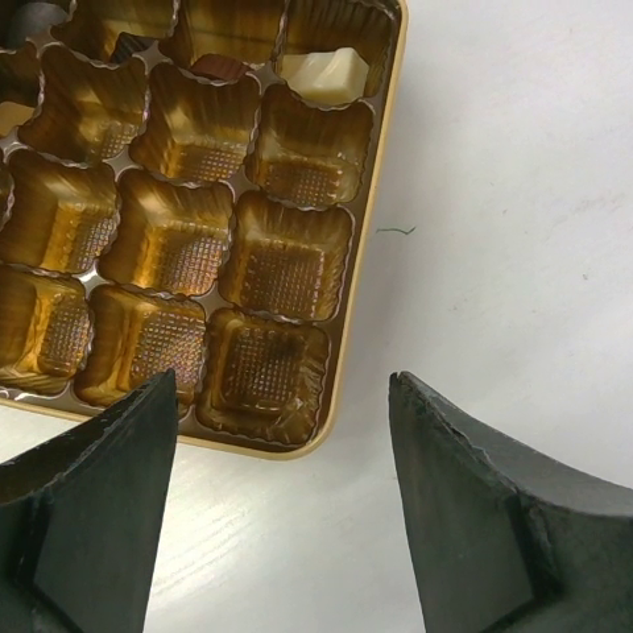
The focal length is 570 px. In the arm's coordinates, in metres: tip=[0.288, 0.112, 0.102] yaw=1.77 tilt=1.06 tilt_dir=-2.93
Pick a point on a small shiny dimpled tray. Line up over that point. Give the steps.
Small shiny dimpled tray: pixel (54, 157)
Going straight down, the gripper lands at: (286, 395)
Offset right in the image ~ -0.087 m
Offset up in the image ~ 0.086 m
Image right, in the arm's axes = (cos(yaw), sin(yaw)) = (cos(1.77), sin(1.77)) = (-0.198, 0.980)
Image up, in the arm's axes = (-sin(yaw), cos(yaw)) = (-0.980, -0.198)
Move = offset right * image right + offset up * image up = -0.087 * (-0.198, 0.980) + 0.086 * (-0.980, -0.198) = (-0.067, -0.102) m
New position = tip + move = (0.288, 0.112) + (-0.067, -0.102) = (0.221, 0.010) m
Distance to move = sqrt((-0.067)**2 + (-0.102)**2) = 0.122 m
Lined up before moving (within 0.02 m)? 0.122 >= 0.02, so no
